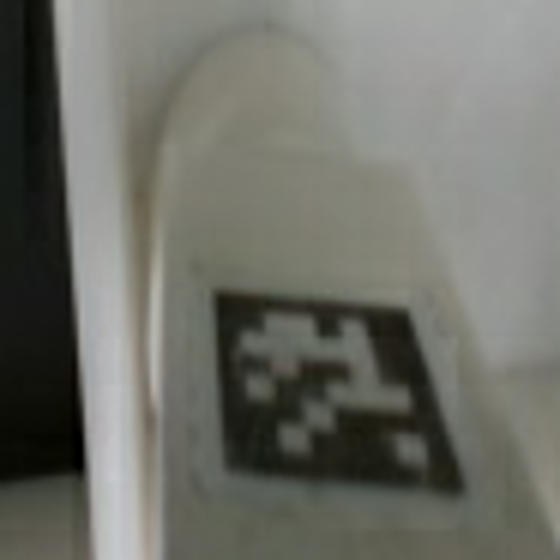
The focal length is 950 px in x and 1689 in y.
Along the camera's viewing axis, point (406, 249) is 0.11 metres out.
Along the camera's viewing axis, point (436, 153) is 0.15 metres out.
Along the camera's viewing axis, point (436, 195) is 0.15 metres out.
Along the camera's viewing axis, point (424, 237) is 0.11 metres out.
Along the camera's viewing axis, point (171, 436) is 0.08 metres out.
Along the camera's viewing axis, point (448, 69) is 0.14 metres out.
